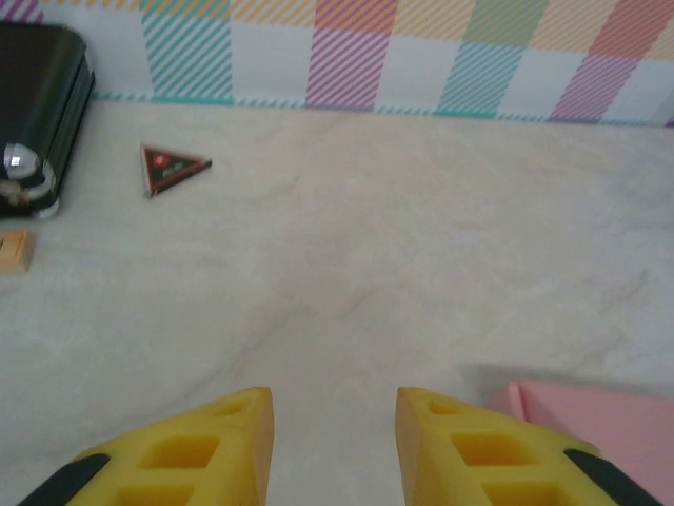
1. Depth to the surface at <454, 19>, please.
Approx. 45.2 centimetres
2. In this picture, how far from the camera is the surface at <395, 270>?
Approx. 35.0 centimetres
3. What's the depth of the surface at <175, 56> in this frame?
Approx. 43.5 centimetres
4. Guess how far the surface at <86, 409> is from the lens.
Approx. 24.5 centimetres
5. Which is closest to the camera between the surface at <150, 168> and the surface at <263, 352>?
The surface at <263, 352>
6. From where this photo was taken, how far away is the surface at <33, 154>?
Approx. 28.5 centimetres
